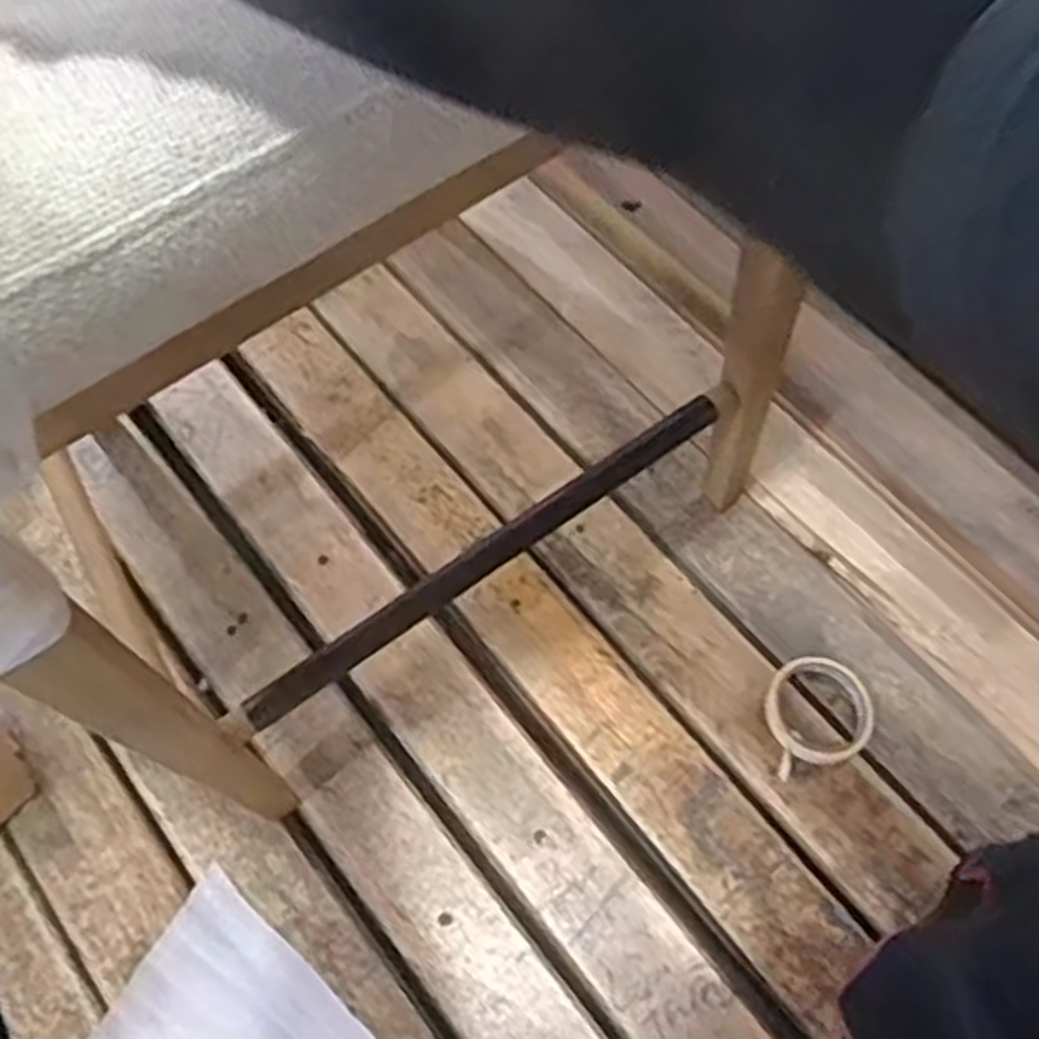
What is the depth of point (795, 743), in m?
0.848
